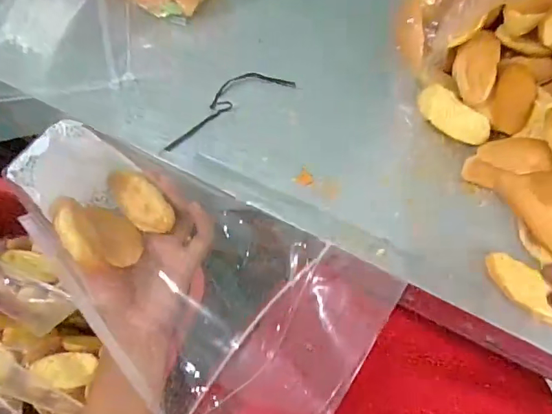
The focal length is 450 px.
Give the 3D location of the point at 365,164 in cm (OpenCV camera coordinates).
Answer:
(9.7, -4.6, 49.0)

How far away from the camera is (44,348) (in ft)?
1.636

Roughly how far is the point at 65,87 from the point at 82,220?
0.800 ft

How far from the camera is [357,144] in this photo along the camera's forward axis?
0.497 metres

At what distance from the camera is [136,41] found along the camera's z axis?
567 millimetres

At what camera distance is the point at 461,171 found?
0.466 metres

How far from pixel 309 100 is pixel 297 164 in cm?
8.4

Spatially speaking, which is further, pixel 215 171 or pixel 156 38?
pixel 156 38

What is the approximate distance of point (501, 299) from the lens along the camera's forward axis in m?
0.429

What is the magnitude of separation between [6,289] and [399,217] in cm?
46.6

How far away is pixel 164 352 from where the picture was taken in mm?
366

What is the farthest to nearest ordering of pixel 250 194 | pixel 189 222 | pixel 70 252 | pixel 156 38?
pixel 156 38
pixel 250 194
pixel 189 222
pixel 70 252

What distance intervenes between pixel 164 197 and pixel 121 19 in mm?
317

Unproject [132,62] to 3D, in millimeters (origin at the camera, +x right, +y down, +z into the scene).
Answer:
(-182, -183, 554)

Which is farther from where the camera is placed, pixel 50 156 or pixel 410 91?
pixel 410 91

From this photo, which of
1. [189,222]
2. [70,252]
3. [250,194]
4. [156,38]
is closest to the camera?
[70,252]

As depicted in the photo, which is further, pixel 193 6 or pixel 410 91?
pixel 193 6

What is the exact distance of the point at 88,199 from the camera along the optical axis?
407 millimetres

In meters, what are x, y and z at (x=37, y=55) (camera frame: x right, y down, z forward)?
(-0.302, -0.192, 0.548)

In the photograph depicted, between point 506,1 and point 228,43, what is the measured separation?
310 millimetres

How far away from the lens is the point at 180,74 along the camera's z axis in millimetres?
548

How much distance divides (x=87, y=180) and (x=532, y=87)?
45.4 cm

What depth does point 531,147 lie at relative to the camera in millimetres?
433
